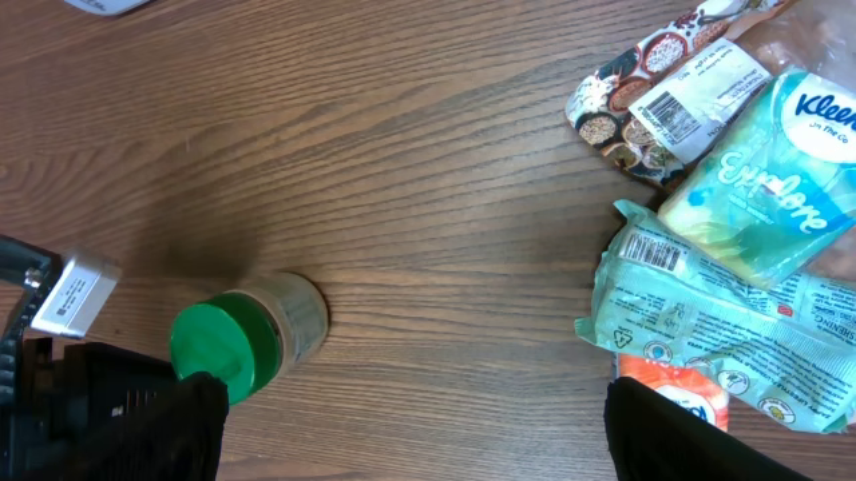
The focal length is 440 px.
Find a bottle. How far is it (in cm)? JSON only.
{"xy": [248, 333], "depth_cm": 23.3}
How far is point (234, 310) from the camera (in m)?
0.238
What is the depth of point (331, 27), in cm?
29.3
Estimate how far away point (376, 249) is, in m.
0.306
